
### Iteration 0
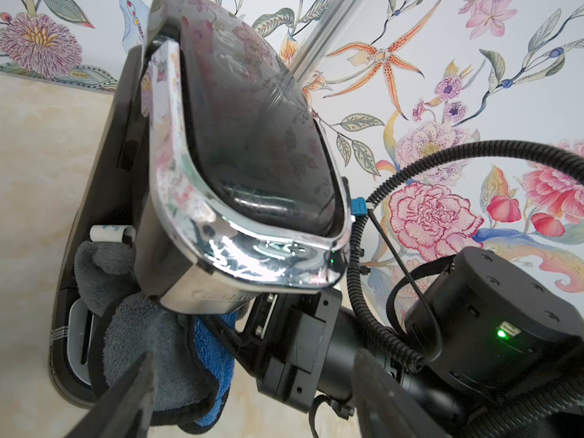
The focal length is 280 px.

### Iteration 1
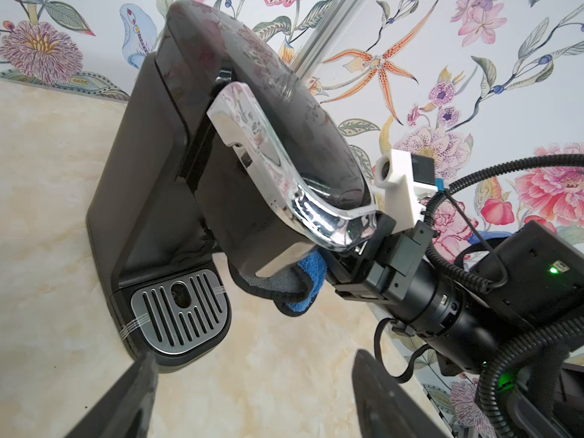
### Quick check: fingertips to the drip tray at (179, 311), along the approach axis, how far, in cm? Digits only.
13.9


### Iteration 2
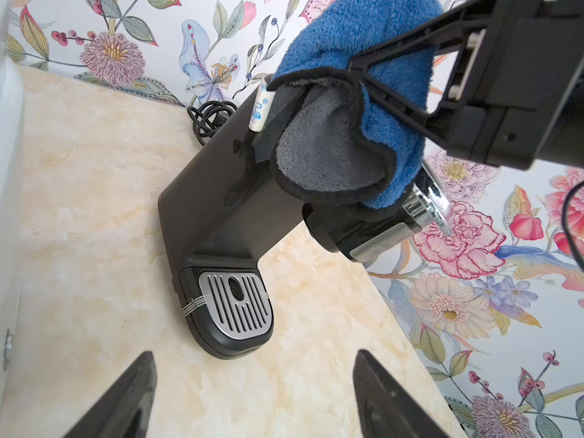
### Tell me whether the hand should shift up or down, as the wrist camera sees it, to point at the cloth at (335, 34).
up


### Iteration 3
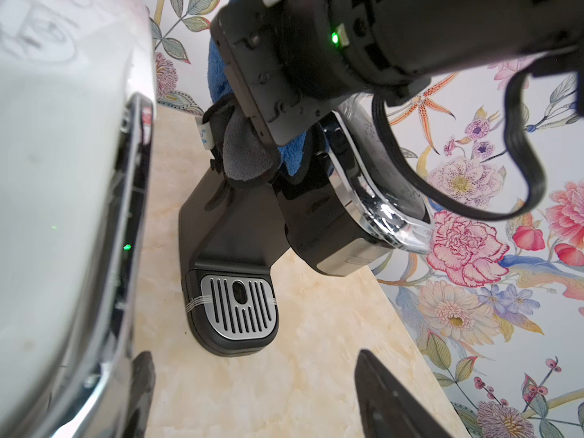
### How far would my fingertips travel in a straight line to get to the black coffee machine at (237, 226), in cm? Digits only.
19.0

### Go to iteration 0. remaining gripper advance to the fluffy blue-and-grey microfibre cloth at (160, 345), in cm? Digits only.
5.5

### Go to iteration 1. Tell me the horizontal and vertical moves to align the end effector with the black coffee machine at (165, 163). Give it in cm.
left: 5.7, then up: 3.6

